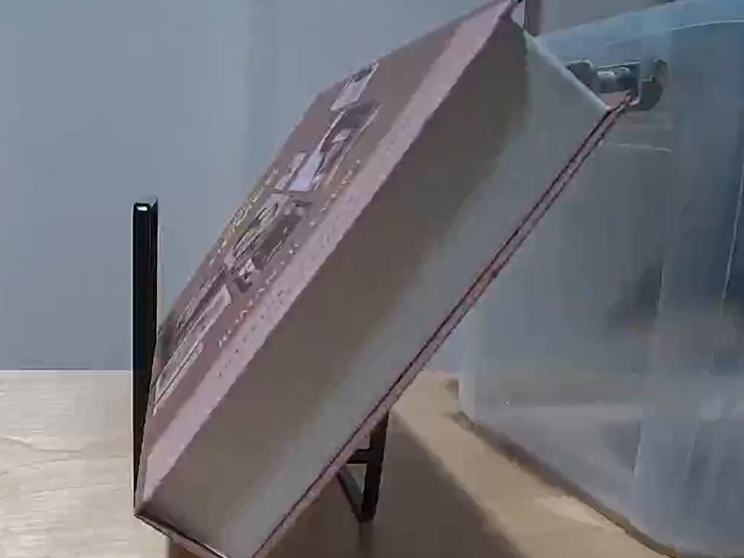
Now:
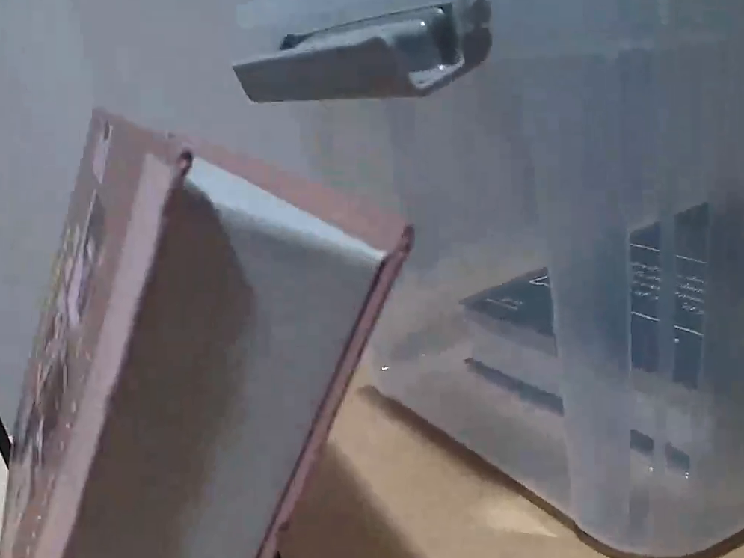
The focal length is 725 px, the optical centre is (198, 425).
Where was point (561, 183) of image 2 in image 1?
[690, 208]
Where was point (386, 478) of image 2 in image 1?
[463, 466]
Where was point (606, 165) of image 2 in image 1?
[726, 197]
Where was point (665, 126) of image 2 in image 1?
out of view
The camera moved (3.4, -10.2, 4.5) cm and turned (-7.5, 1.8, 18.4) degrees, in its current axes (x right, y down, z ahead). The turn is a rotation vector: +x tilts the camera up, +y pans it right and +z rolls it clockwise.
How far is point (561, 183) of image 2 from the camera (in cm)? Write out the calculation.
Same point in image 1: (690, 208)
Lens distortion: too large to triangulate
Depth by eye ≈ 20.9 cm
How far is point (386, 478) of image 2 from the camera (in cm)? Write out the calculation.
Same point in image 1: (463, 466)
Lens distortion: small
With the camera's turn undone = (463, 466) rotated by (7.5, -1.8, -18.4) degrees = (424, 291)
Disparity in y = 291 - 478 = -187 px
Pixels from centre = 291 - 425 = -134 px
Depth = (focal length · move down - pixels from centre · move ahead) / disparity = (725 · (-10.2) - (-134) · 4.5) / (-187) = (-7395 - (-603)) / (-187) = -6792 / (-187) = 36.3 cm
